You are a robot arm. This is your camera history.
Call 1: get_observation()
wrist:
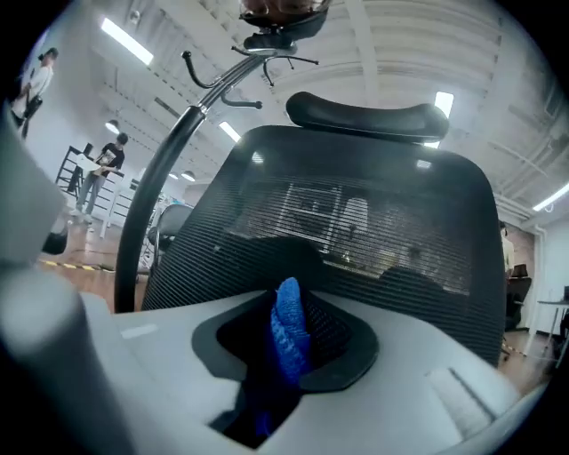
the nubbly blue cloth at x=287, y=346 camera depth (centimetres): 6.3
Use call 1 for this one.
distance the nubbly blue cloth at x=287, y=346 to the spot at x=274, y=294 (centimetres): 4.2
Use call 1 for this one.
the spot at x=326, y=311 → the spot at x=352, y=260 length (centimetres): 6.0
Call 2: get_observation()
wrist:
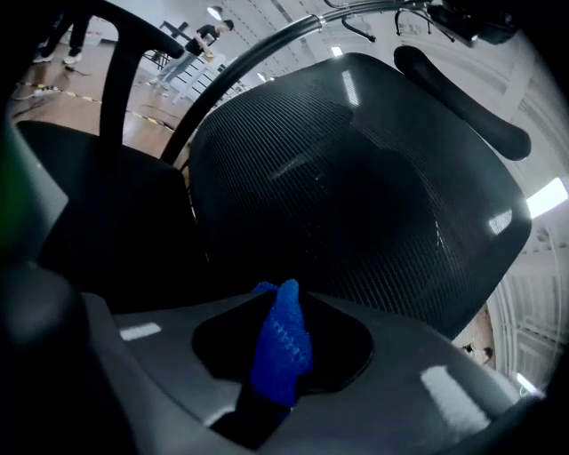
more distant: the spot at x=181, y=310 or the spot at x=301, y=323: spot at x=301, y=323
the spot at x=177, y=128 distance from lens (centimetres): 26.6
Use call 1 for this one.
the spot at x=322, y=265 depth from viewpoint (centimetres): 11.7
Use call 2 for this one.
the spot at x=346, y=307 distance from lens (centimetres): 6.4
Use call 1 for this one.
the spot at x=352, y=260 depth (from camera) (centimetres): 11.5
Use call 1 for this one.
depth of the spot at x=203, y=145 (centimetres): 326.6
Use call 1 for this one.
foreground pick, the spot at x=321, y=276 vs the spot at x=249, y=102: spot at x=321, y=276
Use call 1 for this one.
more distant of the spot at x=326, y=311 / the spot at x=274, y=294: spot at x=274, y=294
